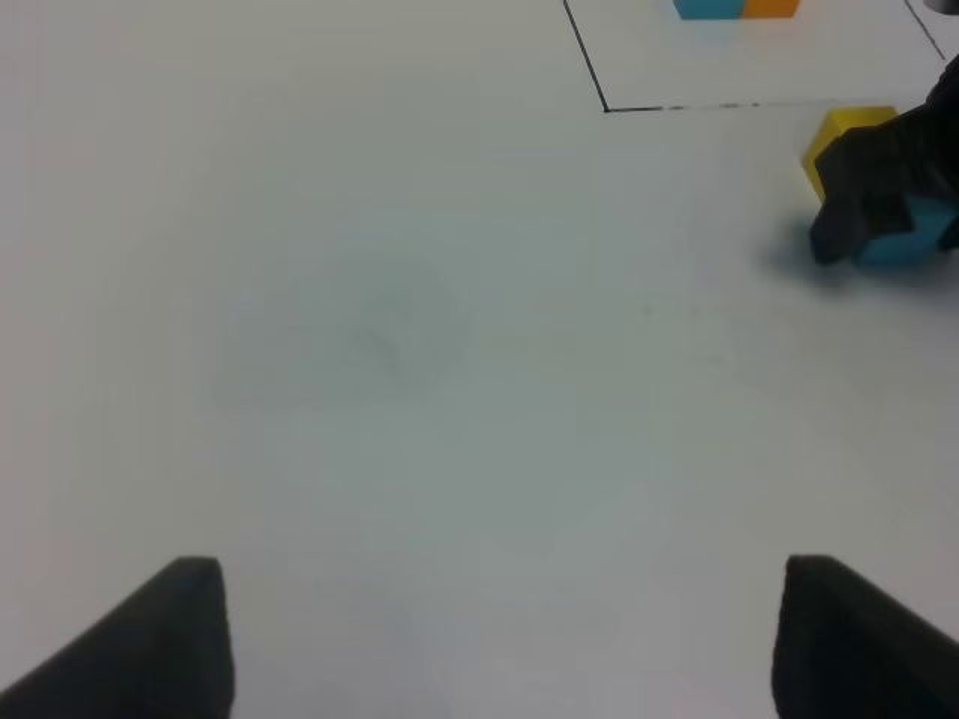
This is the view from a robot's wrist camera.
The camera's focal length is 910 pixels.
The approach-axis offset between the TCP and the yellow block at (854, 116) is 40.4 cm.
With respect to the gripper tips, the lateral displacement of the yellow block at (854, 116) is 19.7 cm right.
